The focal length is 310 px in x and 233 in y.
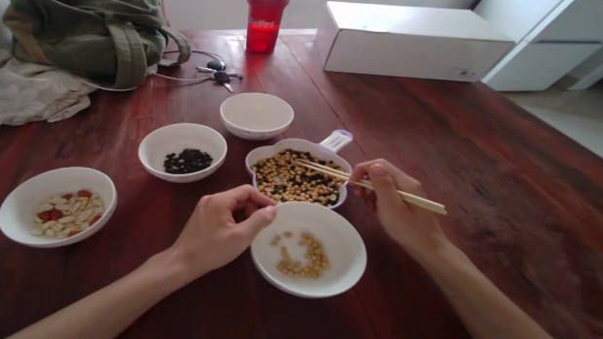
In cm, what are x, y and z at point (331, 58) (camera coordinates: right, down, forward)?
(6.7, -32.4, 66.2)

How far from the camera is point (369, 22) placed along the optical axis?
2.068 feet

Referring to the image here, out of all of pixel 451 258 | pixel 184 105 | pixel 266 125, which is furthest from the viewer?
pixel 184 105

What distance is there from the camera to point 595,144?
9.035 ft

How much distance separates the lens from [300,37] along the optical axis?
0.816m

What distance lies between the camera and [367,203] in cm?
44.6

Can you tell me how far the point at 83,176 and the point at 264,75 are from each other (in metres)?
0.465

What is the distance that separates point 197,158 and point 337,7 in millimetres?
599

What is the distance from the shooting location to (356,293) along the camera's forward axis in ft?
1.302

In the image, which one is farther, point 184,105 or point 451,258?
point 184,105

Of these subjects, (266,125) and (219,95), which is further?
(219,95)

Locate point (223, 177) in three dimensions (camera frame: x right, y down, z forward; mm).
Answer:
(-117, 17, 459)

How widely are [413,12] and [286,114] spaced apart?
509mm

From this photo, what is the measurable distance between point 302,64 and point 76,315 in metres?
0.690

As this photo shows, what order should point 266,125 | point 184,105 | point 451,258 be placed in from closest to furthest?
point 451,258 < point 266,125 < point 184,105

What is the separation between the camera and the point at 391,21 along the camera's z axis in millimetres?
650

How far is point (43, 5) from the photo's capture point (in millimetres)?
379

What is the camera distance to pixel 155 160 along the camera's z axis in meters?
0.409

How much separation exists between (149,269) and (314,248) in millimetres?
190

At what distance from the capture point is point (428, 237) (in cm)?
37.8

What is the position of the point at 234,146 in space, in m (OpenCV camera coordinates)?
(-0.108, -0.050, 0.495)

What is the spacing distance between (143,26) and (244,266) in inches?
22.51
